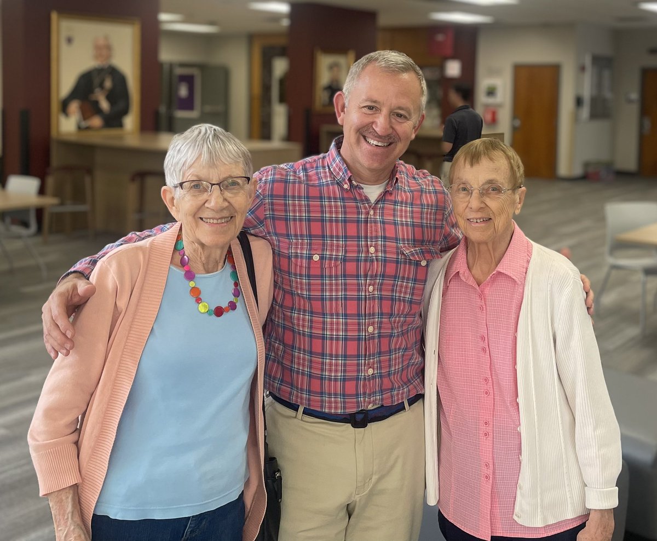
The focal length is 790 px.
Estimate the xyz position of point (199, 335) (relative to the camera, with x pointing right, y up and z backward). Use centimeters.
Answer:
(-27, -14, -165)

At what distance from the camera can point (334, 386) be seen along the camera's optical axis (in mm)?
1964

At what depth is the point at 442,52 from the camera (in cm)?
1695

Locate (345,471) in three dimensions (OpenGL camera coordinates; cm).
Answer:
(4, -50, -197)

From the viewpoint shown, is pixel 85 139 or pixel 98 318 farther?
pixel 85 139

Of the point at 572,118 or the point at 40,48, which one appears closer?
the point at 40,48

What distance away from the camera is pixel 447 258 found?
6.62 feet

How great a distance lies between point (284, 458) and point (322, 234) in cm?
58

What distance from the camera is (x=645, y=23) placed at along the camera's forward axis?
16.3 metres

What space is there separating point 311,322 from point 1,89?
29.5 feet

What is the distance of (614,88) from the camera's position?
1814 centimetres

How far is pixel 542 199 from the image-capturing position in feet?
45.0

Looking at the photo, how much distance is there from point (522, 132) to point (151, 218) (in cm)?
1018

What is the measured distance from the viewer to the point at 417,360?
81.3 inches

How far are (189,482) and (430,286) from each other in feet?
2.60

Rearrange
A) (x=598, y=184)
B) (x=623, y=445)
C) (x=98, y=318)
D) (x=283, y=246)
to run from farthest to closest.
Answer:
(x=598, y=184)
(x=623, y=445)
(x=283, y=246)
(x=98, y=318)

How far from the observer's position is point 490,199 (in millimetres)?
1816

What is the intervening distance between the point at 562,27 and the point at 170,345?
1638cm

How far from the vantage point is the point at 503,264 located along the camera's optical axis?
184 cm

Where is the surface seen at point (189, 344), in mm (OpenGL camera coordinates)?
(-287, -154, -1639)

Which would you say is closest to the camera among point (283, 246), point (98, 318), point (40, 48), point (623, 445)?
point (98, 318)

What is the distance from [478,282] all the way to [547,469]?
1.49 ft

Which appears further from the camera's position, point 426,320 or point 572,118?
point 572,118
